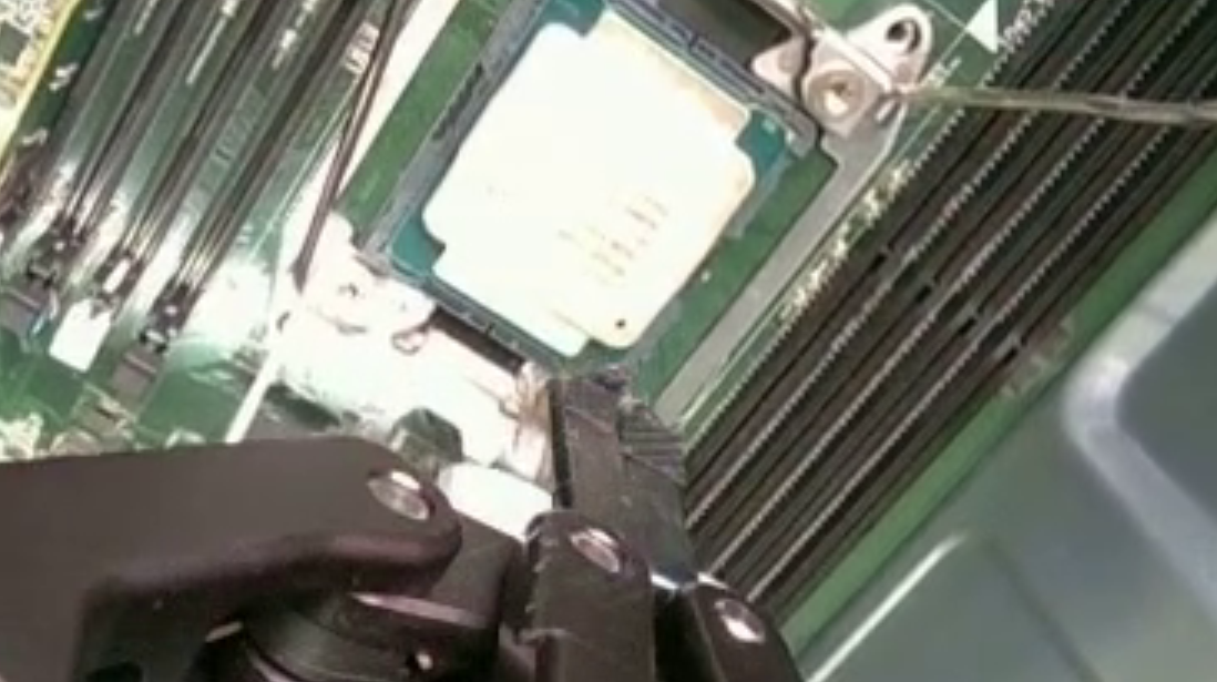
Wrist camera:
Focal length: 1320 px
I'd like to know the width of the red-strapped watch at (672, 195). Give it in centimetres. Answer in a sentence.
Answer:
I can't answer that: there isn't a red-strapped watch in the photo.
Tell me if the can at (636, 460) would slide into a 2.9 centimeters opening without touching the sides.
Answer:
I can't find the can in this picture.
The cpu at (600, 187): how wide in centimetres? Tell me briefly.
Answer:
Something like 4.1 centimeters.
